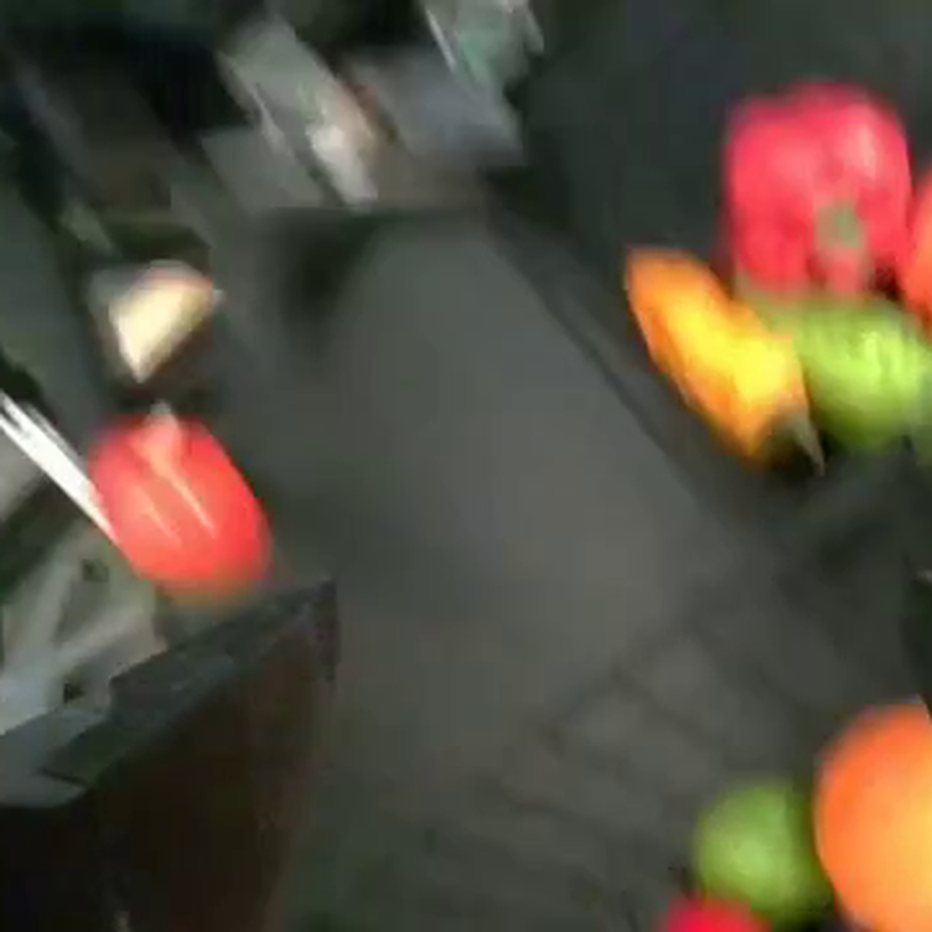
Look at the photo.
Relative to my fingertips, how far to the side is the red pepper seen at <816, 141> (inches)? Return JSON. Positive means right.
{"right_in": 3.4}
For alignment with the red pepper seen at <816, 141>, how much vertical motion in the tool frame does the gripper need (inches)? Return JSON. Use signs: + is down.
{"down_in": -2.4}
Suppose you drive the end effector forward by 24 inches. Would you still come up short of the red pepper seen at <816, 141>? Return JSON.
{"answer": false}
